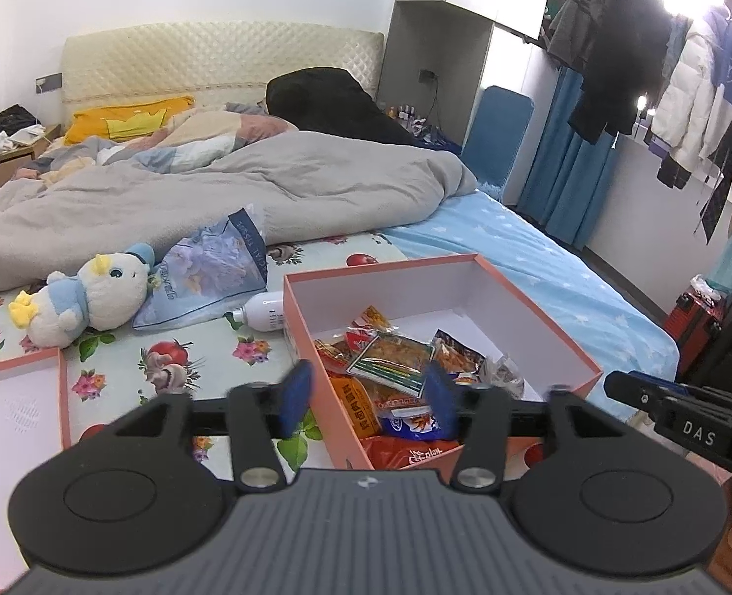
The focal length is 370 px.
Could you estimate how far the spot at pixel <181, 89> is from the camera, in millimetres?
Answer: 1480 millimetres
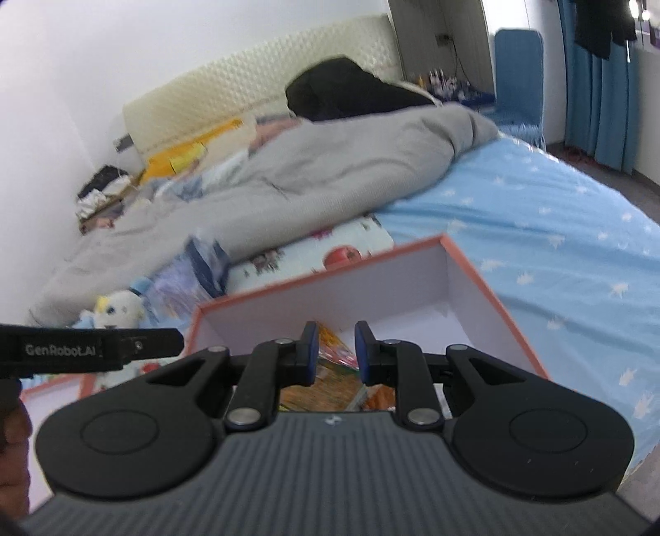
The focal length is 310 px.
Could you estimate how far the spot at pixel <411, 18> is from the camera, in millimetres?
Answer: 1486 millimetres
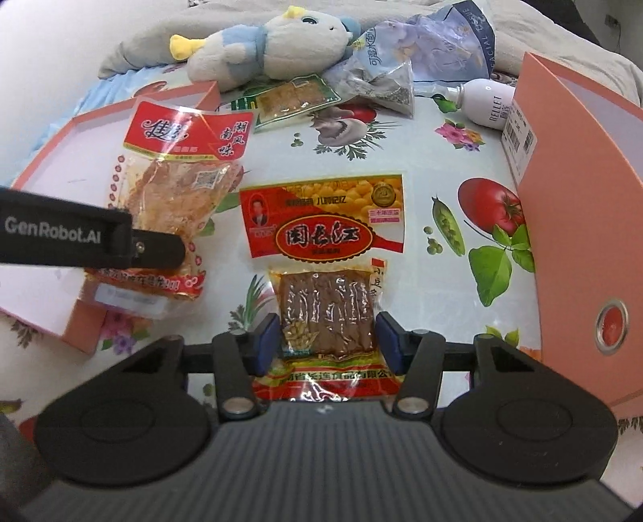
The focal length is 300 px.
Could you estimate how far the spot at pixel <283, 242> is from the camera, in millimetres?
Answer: 158 millimetres
